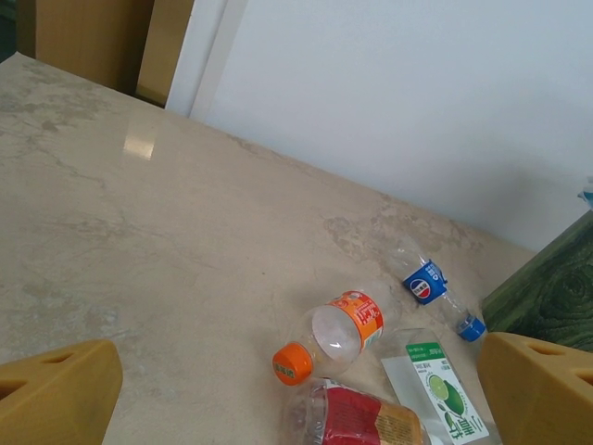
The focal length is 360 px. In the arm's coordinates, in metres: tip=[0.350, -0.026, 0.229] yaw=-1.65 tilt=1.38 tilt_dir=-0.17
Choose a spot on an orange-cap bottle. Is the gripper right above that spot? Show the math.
Orange-cap bottle: pixel (332, 334)
Going straight down, the gripper lands: below the image
Offset right in the image ≈ 0.113 m
Offset up in the image ≈ 0.134 m
Image right, in the arm's axes = (cos(yaw), sin(yaw)) = (cos(-1.65), sin(-1.65)) = (-0.079, -0.997)
Image up, in the arm's axes = (-sin(yaw), cos(yaw)) = (0.997, -0.079)
Move = offset right × image right + offset up × image up = 0.113 × (-0.079, -0.997) + 0.134 × (0.997, -0.079) = (0.125, -0.123) m
Target = tip + move = (0.350, -0.026) + (0.125, -0.123) = (0.475, -0.149) m
Length of the move = √(0.125² + (-0.123)²) = 0.175 m
Lined up (within 0.02 m)? 0.175 ≥ 0.02, so no
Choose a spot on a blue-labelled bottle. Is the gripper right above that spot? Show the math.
Blue-labelled bottle: pixel (414, 269)
Going straight down, the gripper lands: below the image
Offset right in the image ≈ 0.258 m
Offset up in the image ≈ 0.284 m
Image right, in the arm's axes = (cos(yaw), sin(yaw)) = (cos(-1.65), sin(-1.65)) = (-0.079, -0.997)
Image up, in the arm's axes = (-sin(yaw), cos(yaw)) = (0.997, -0.079)
Move = offset right × image right + offset up × image up = 0.258 × (-0.079, -0.997) + 0.284 × (0.997, -0.079) = (0.263, -0.280) m
Target = tip + move = (0.350, -0.026) + (0.263, -0.280) = (0.613, -0.306) m
Length of the move = √(0.263² + (-0.280)²) = 0.384 m
Lined up (within 0.02 m)? 0.384 ≥ 0.02, so no
